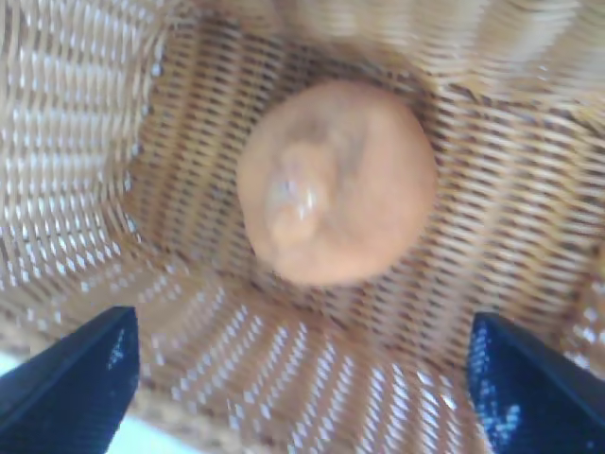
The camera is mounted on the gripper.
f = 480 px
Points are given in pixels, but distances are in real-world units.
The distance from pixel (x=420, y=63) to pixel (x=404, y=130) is 3.2 centimeters.
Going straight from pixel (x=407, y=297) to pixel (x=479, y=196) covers 5.6 centimeters.
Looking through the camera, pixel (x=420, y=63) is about 19.9 centimeters away.
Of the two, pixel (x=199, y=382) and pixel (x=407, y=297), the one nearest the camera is pixel (x=199, y=382).
